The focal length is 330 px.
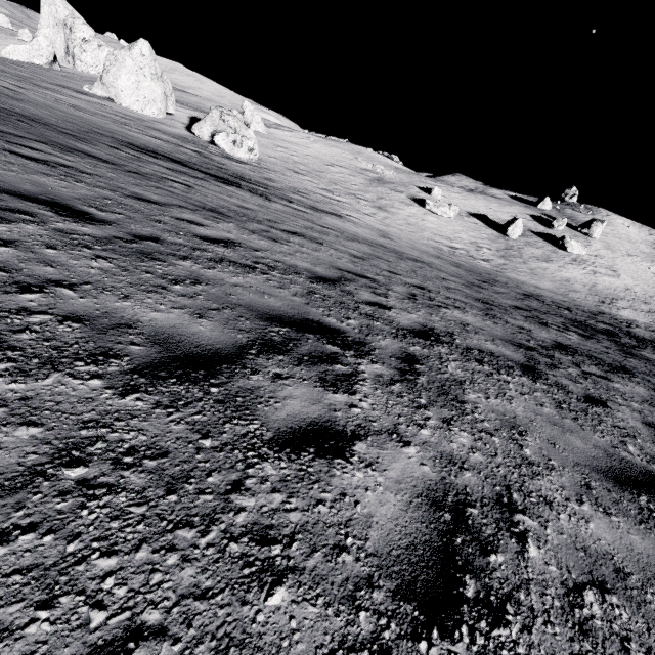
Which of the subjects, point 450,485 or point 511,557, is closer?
point 511,557

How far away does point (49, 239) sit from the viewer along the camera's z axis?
3.57m

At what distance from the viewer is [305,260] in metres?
7.29

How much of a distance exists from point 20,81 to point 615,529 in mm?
29803

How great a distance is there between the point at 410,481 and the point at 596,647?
1178 mm

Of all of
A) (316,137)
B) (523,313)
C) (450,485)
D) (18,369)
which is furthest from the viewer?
(316,137)

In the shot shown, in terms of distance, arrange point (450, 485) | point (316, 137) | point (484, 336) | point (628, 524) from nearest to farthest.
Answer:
point (450, 485) → point (628, 524) → point (484, 336) → point (316, 137)

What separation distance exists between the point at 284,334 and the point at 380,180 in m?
40.5

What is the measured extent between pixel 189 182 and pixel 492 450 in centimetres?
1181

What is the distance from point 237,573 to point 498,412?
11.3 ft

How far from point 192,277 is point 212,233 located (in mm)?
2636

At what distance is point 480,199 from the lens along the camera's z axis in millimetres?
47094

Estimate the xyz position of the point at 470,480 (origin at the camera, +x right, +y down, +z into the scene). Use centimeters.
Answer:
(112, 120, 256)

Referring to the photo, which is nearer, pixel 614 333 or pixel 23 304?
pixel 23 304

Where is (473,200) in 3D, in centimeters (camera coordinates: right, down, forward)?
(2040, -1782, 4581)

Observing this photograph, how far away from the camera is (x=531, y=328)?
999 centimetres

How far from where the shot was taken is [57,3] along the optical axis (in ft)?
129

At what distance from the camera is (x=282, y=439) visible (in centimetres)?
222

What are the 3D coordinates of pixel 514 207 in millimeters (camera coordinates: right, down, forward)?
(27589, -17763, 48375)

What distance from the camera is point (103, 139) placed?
12.3m

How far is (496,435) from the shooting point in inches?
132

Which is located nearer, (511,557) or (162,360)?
(511,557)

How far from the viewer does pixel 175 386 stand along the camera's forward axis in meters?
2.30
